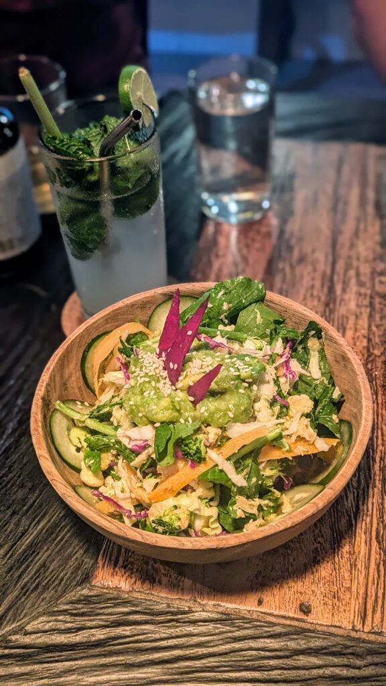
Can you tell how far the green straw seen at <38, 102> is from the camera (centimeters)? -> approximately 62.8 centimeters
Could you tell me how far apart the green straw seen at <38, 102> and the cucumber slice seen at <339, 456> really are (centimeters)? -> approximately 30.0 centimeters
What's the length of the vector from the mojito drink seen at <108, 203> to the green leafy vegetable seen at <226, 301> (centimeters)? -> approximately 10.9 centimeters
The spot at <160, 484> and the spot at <339, 201>: distance (centimeters)? -> approximately 40.9 centimeters
Would you say the mojito drink is behind the spot at <160, 484>, depth-wise, from the camera's view? -> yes
